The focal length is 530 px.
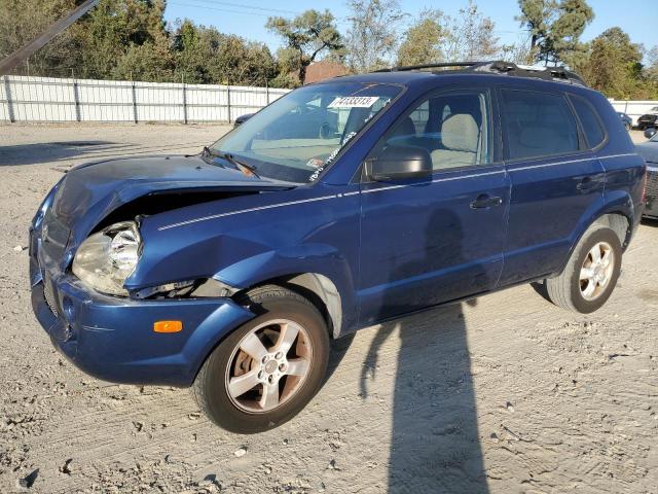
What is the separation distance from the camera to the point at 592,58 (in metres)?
47.6

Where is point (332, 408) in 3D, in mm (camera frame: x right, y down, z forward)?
(21, 950, 3109)

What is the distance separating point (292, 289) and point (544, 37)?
54696mm

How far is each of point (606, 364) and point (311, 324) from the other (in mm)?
2272

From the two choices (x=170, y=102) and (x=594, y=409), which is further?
(x=170, y=102)

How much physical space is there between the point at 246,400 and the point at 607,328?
3129 mm

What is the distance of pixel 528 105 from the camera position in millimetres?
3922

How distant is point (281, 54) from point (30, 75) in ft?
74.8

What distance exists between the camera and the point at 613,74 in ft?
151

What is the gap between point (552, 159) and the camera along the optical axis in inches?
157

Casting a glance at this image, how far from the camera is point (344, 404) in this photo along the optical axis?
10.3 ft

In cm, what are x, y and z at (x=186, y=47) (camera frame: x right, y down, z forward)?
(-1026, -1433, 3794)

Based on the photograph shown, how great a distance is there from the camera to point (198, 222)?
2.47 m

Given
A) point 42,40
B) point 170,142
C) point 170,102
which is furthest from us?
point 170,102

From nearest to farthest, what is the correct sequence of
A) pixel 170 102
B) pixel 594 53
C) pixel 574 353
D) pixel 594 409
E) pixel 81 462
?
1. pixel 81 462
2. pixel 594 409
3. pixel 574 353
4. pixel 170 102
5. pixel 594 53

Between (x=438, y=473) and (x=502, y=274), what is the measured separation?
66.9 inches

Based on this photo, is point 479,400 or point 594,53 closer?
point 479,400

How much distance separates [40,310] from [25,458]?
0.75 m

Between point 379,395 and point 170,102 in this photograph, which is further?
point 170,102

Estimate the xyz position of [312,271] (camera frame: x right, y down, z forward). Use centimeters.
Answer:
(-9, 13, 280)

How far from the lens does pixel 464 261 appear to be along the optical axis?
3.53 m

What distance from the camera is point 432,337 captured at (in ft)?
13.2

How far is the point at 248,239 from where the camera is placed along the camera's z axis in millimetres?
2574
